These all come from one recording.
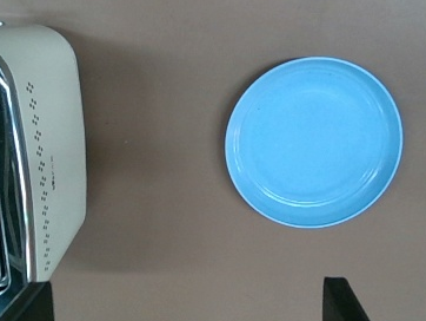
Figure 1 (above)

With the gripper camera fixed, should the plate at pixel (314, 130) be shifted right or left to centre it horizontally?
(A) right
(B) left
B
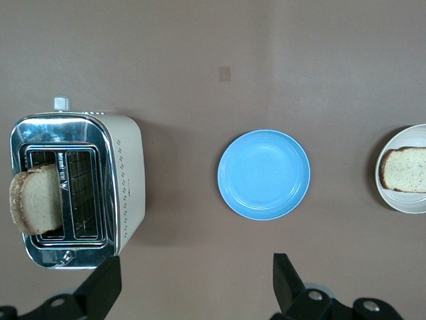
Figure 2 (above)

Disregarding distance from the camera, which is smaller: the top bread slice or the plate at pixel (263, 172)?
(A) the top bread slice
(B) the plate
A
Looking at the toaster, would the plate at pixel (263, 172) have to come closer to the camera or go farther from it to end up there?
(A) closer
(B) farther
A
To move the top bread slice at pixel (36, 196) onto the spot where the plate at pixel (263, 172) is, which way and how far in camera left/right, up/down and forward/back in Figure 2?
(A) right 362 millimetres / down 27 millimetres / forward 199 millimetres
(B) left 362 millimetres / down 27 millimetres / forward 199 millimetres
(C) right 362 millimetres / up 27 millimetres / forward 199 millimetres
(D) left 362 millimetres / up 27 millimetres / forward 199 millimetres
C
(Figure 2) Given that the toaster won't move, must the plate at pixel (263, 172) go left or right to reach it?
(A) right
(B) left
B
